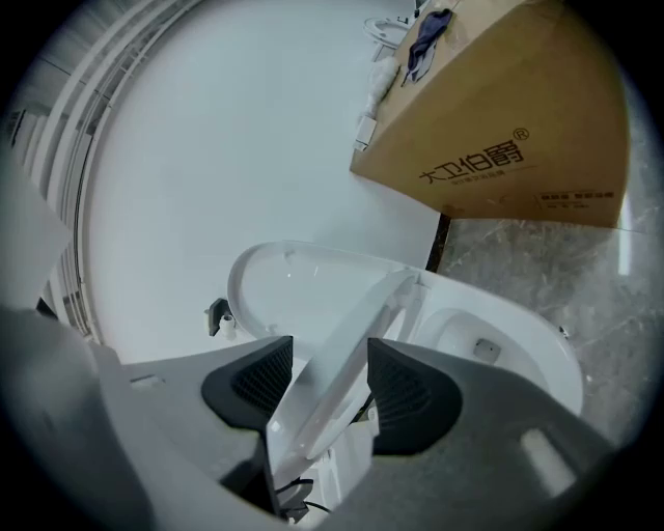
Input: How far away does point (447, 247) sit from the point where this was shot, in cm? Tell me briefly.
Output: Its depth is about 76.0 centimetres.
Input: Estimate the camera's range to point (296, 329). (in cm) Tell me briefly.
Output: Around 49.8 centimetres.
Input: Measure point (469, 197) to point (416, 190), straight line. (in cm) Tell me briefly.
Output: Somewhere around 21.1 centimetres.
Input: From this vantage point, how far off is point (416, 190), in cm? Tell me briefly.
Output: Close to 56.9 centimetres.
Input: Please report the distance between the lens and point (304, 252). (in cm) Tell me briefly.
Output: I'd say 46.9 centimetres.
